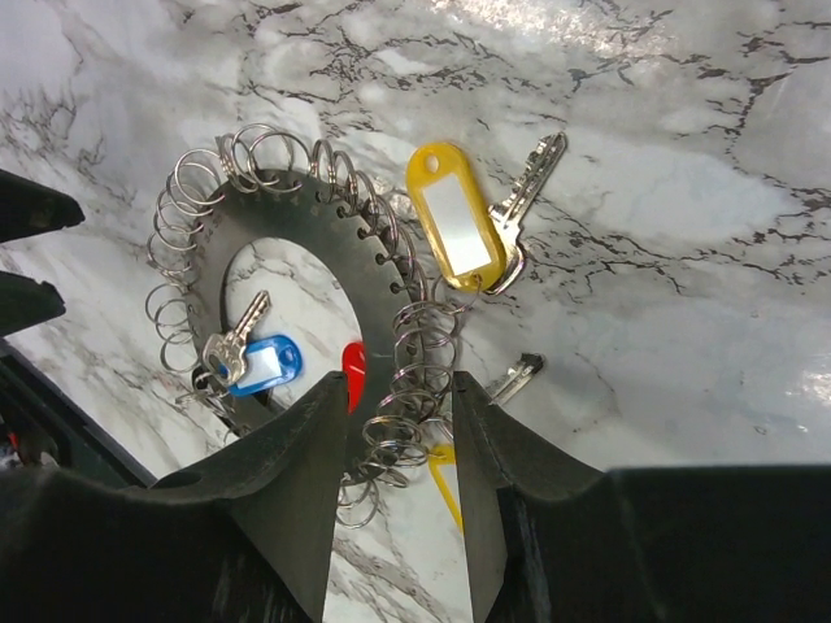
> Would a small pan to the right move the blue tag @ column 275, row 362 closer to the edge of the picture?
Yes
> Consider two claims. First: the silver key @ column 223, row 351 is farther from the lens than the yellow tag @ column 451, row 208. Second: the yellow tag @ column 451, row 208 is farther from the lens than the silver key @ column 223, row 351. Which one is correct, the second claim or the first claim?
The first claim
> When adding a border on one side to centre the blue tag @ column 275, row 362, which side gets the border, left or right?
Left
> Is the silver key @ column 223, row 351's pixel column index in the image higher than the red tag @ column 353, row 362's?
No
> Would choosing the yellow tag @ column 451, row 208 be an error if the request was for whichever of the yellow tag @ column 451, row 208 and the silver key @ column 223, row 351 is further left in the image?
Yes
